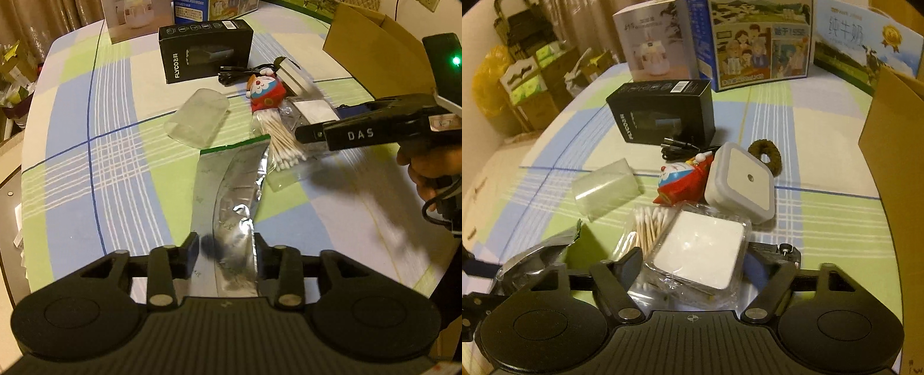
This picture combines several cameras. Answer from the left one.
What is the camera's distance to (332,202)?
0.232 meters

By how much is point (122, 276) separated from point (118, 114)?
0.254 m

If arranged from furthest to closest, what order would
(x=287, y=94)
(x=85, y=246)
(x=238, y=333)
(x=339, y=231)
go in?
(x=287, y=94)
(x=339, y=231)
(x=85, y=246)
(x=238, y=333)

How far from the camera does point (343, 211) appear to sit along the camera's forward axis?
0.229 metres

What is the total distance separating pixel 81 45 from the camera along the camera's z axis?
332mm

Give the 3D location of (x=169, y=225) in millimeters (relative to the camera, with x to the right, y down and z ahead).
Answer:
(-59, 37, 208)

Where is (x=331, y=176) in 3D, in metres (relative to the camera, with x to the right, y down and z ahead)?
(0.121, -0.013, 0.247)

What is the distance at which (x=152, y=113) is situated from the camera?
26.4cm

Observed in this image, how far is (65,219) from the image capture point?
0.196 metres

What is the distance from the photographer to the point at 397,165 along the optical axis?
0.879ft

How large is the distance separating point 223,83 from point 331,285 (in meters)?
0.292

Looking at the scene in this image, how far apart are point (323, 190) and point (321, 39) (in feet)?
1.349

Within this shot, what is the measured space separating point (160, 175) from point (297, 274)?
7.46 inches

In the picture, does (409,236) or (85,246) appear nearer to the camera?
(85,246)

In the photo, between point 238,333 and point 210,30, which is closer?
point 238,333

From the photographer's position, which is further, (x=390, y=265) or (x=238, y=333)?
(x=390, y=265)

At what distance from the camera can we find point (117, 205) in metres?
0.211

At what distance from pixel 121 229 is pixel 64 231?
0.250ft

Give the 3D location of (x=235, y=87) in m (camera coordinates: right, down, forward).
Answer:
(0.008, -0.144, 0.296)

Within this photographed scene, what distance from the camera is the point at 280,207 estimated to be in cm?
22.5

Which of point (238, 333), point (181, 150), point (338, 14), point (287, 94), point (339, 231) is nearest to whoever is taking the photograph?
point (238, 333)

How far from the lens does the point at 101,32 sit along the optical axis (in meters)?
0.358

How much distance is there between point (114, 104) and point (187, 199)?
0.183 m
